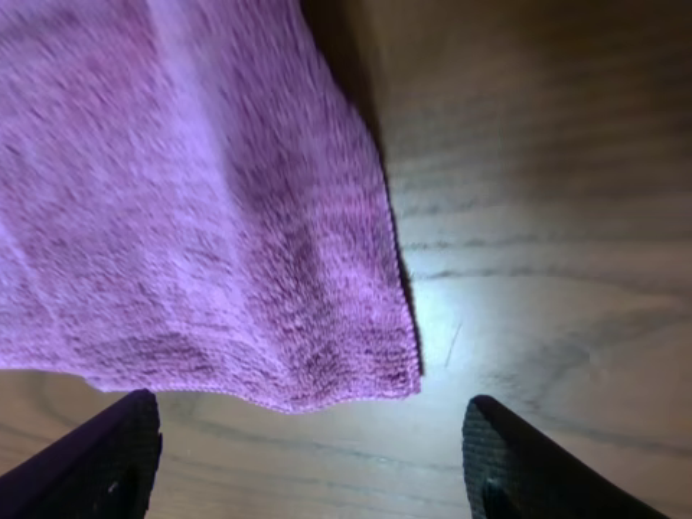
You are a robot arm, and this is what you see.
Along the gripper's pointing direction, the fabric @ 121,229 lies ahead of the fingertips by 3.5 in.
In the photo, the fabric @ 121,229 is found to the left of the gripper.
